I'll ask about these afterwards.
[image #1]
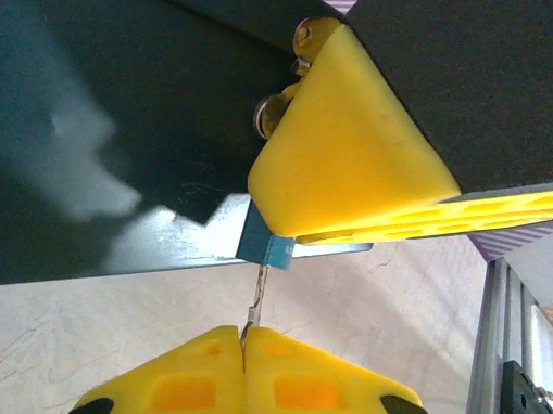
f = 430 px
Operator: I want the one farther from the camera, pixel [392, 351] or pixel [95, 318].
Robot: Pixel [392, 351].
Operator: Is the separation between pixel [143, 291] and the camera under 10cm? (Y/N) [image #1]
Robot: N.
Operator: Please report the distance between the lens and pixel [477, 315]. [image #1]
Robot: 44.3cm.
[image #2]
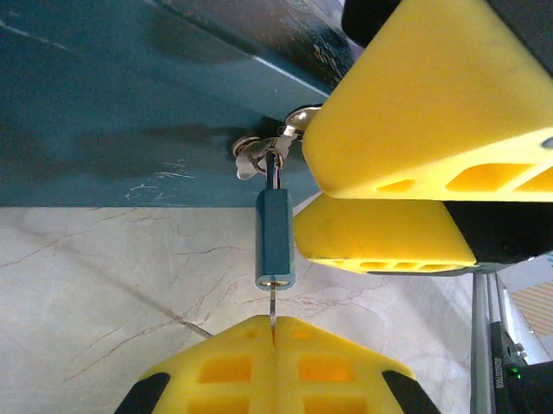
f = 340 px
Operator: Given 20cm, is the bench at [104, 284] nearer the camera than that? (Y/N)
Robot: Y.
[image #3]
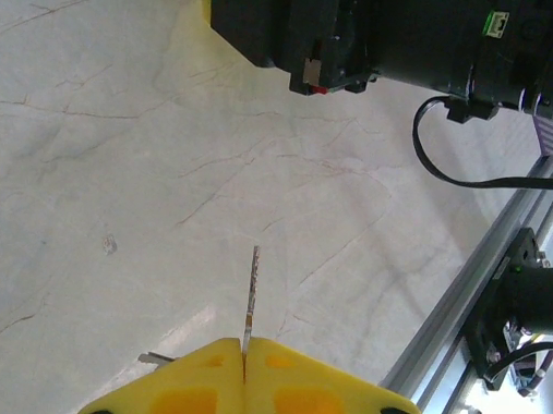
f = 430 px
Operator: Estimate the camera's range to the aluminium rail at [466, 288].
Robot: 38.6cm.
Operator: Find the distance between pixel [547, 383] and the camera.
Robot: 50.8cm.
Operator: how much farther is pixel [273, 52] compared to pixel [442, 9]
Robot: 3.6cm.
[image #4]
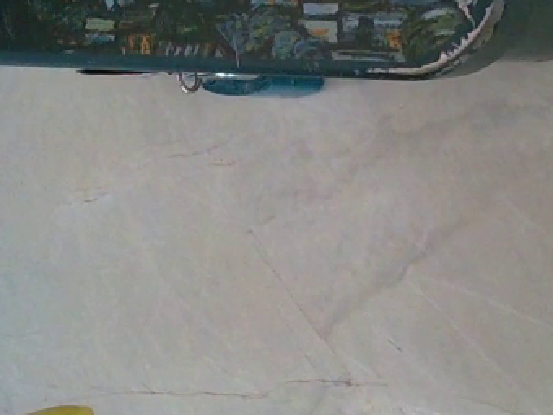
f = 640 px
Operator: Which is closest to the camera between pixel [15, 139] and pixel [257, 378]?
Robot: Pixel [257, 378].
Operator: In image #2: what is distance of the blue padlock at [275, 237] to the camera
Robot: 8.8cm.
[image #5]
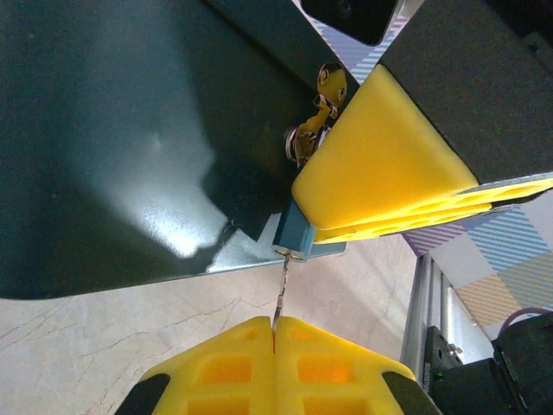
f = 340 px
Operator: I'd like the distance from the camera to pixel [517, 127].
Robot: 6.4cm.
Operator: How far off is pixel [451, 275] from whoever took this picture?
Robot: 62.7cm.
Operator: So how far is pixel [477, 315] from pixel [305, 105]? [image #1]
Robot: 43.5cm.
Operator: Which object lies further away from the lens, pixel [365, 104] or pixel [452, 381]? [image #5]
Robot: Pixel [452, 381].
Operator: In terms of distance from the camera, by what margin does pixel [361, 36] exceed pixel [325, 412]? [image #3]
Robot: 8.0cm.
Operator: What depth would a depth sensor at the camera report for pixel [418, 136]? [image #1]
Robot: 6.2cm.
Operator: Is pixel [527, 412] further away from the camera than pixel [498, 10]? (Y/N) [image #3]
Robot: Y.
